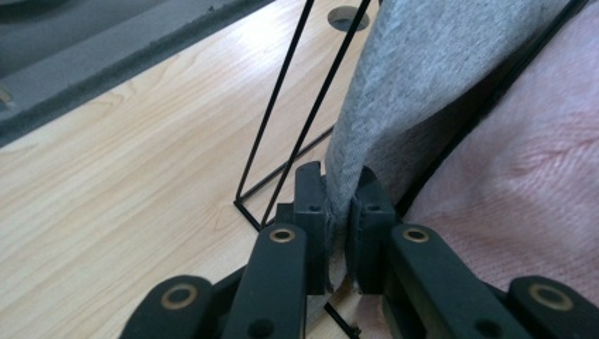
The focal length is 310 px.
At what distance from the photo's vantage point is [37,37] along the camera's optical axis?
3.919 feet

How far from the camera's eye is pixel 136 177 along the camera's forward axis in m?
0.251

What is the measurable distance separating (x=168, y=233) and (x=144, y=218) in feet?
0.079

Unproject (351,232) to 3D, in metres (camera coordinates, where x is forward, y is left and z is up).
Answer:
(0.087, -0.014, -0.018)

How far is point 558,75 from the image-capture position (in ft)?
0.250

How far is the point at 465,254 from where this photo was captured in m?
0.081

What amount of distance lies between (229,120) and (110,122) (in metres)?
0.109

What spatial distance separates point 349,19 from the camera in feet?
1.206

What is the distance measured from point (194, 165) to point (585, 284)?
244mm

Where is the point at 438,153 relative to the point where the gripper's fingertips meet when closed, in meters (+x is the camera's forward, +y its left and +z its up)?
(0.040, -0.060, 0.016)

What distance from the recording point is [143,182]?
0.249 metres

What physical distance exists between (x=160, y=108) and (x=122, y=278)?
0.154m

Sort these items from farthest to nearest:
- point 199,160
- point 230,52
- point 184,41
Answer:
point 184,41, point 230,52, point 199,160

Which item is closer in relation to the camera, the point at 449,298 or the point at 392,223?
the point at 449,298

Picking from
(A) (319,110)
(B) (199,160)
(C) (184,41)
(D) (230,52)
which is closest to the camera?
(B) (199,160)

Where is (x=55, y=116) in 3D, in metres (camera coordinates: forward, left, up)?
(1.015, 0.816, 0.177)

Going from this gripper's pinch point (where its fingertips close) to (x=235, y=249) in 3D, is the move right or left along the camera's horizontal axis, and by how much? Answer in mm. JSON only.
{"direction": "left", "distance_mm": 57}

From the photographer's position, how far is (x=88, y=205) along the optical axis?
0.784 ft

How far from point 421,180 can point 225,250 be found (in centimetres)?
14.3

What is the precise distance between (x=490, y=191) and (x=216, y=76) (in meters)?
0.284

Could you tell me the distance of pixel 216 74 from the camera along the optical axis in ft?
1.018

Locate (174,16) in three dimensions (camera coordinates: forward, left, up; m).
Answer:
(1.269, 0.524, 0.640)

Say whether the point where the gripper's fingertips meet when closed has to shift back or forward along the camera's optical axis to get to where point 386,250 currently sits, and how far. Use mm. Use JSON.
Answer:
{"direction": "back", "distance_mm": 37}

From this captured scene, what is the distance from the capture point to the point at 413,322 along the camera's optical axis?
0.221 ft

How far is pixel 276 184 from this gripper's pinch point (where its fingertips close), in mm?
138

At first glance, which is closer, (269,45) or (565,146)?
(565,146)

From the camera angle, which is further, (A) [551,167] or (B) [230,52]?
(B) [230,52]
